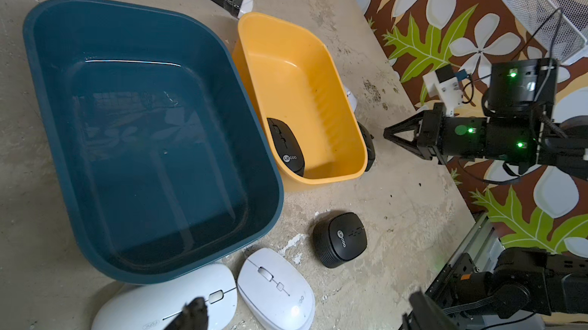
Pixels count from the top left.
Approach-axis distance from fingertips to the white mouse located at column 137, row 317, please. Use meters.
Estimated 0.063 meters.
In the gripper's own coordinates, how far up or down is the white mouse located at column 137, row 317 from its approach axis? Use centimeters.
It's 9.8 centimeters down in the gripper's frame.
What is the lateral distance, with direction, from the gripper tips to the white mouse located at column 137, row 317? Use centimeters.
Best guess: 13.5 centimeters to the left.
